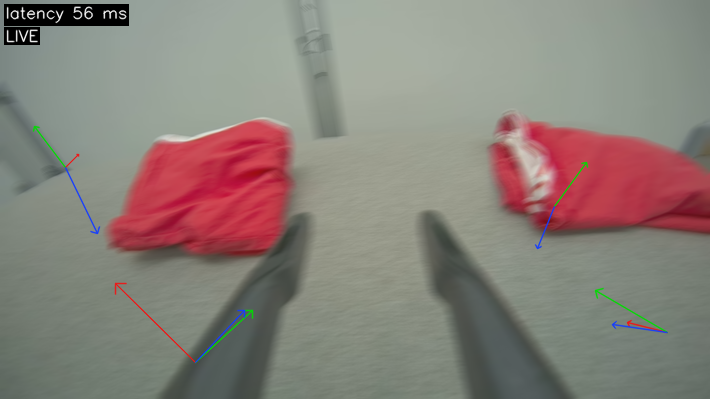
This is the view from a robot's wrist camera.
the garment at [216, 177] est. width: 0.16 metres
